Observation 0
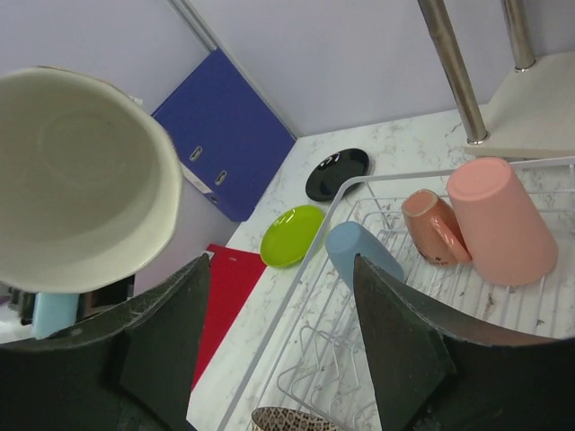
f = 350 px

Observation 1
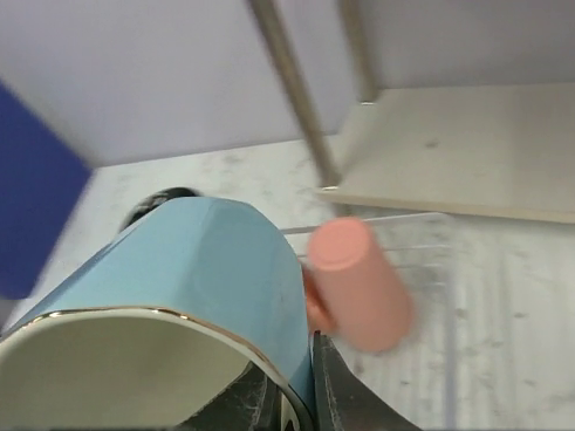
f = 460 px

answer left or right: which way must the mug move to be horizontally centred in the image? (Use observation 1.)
right
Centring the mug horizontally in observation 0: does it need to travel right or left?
left
